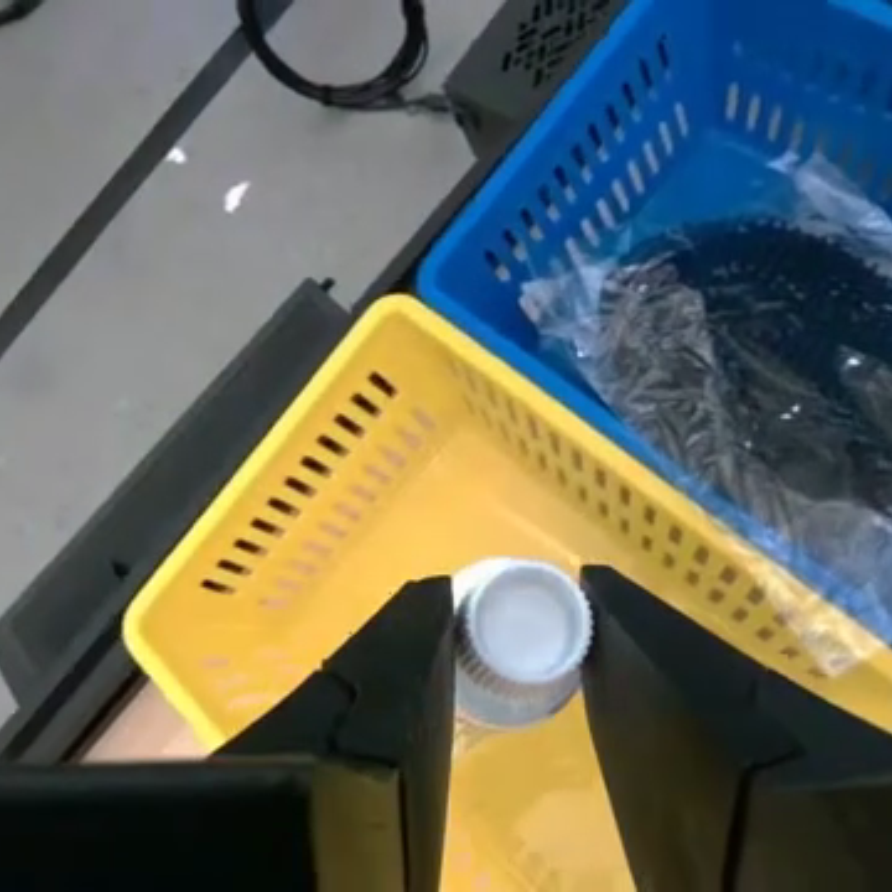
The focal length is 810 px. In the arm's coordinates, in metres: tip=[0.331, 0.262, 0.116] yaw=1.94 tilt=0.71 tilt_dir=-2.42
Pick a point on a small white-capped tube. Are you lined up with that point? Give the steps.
Small white-capped tube: pixel (521, 623)
Spot straight below the gripper: (511, 593)
Gap right in the picture ≈ 0.005 m
Gap up in the picture ≈ -0.005 m
Picture right, in the arm's axes = (cos(yaw), sin(yaw)) = (cos(1.94), sin(1.94)) = (-0.361, 0.933)
Picture up, in the arm's axes = (-sin(yaw), cos(yaw)) = (-0.933, -0.361)
Move = gap right × picture right + gap up × picture up = 0.005 × (-0.361, 0.933) + (-0.005) × (-0.933, -0.361) = (0.003, 0.006) m
Goal = tip + move = (0.331, 0.262) + (0.003, 0.006) = (0.334, 0.268) m
Distance to move = √(0.003² + 0.006²) = 0.007 m
Lined up (within 0.02 m)? 0.007 < 0.02, so yes
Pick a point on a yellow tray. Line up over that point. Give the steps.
Yellow tray: pixel (288, 526)
Spot straight below the gripper: (511, 593)
Gap right in the picture ≈ -0.078 m
Gap up in the picture ≈ 0.033 m
Picture right, in the arm's axes = (cos(yaw), sin(yaw)) = (cos(1.94), sin(1.94)) = (-0.361, 0.933)
Picture up, in the arm's axes = (-sin(yaw), cos(yaw)) = (-0.933, -0.361)
Move = gap right × picture right + gap up × picture up = -0.078 × (-0.361, 0.933) + 0.033 × (-0.933, -0.361) = (-0.003, -0.085) m
Goal = tip + move = (0.331, 0.262) + (-0.003, -0.085) = (0.328, 0.177) m
Distance to move = √((-0.003)² + (-0.085)²) = 0.085 m
Lined up to begin with (within 0.02 m)? 0.085 ≥ 0.02, so no
